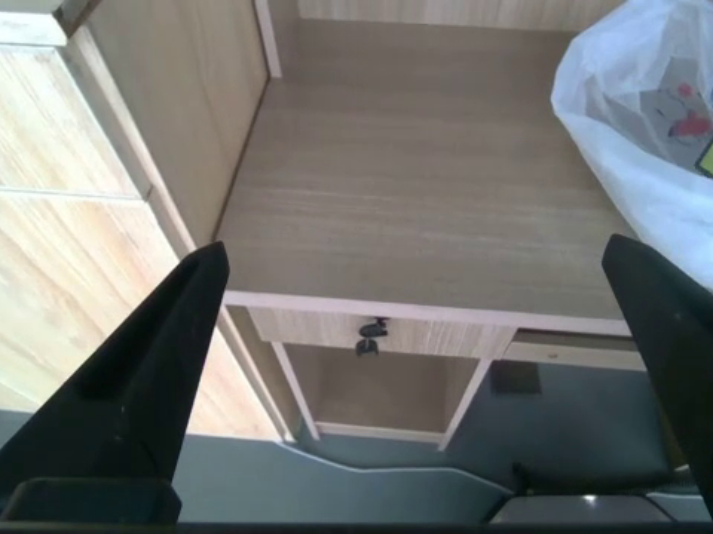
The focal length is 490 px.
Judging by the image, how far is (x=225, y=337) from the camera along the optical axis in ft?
1.97

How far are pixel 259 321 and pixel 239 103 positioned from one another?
0.25m

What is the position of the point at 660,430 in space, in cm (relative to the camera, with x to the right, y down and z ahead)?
(68.2, 37.0, 108.5)

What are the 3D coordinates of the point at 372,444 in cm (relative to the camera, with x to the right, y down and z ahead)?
(3.4, 39.6, 108.9)

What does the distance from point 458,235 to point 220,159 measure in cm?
25.8

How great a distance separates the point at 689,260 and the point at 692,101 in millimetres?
266

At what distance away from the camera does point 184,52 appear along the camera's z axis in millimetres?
421

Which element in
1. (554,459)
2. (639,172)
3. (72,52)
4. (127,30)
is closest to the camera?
(72,52)

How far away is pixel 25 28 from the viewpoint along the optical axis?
277 mm

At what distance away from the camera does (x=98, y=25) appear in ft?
1.00

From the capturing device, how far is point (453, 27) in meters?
0.72

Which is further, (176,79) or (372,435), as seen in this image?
(372,435)

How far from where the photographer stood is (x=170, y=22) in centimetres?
39.3

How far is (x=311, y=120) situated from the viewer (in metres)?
0.61

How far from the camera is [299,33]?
0.71 meters

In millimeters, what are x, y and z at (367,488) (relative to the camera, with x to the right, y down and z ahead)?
(23, 472, 1036)

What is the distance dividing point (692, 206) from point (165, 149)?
44.6 cm

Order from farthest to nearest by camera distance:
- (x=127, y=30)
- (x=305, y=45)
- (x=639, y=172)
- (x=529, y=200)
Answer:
1. (x=305, y=45)
2. (x=529, y=200)
3. (x=639, y=172)
4. (x=127, y=30)

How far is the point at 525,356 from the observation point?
0.57m

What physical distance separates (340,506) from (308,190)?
75.1cm

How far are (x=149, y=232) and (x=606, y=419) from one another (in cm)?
107.8

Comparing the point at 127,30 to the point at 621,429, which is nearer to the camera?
the point at 127,30

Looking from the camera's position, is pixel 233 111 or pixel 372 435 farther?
pixel 372 435
